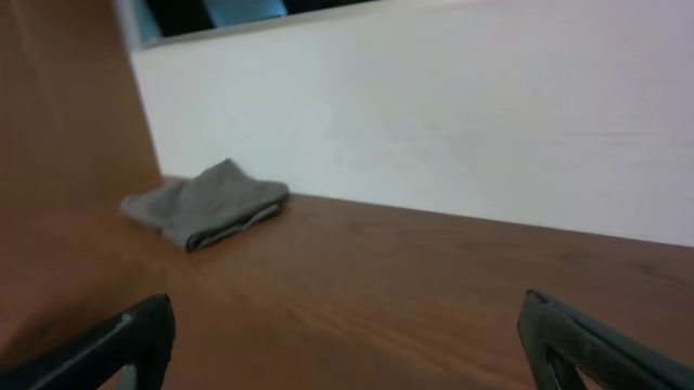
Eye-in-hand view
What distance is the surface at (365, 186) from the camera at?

The camera sees the surface at (365, 186) at a depth of 698mm.

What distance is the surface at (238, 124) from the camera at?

The camera sees the surface at (238, 124) at a depth of 816mm.

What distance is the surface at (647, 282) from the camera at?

The camera sees the surface at (647, 282) at a depth of 415mm.

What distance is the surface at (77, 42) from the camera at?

The camera sees the surface at (77, 42) at a depth of 829mm.

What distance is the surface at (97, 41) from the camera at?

The camera sees the surface at (97, 41) at a depth of 858mm.

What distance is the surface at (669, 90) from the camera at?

The camera sees the surface at (669, 90) at a depth of 427mm.

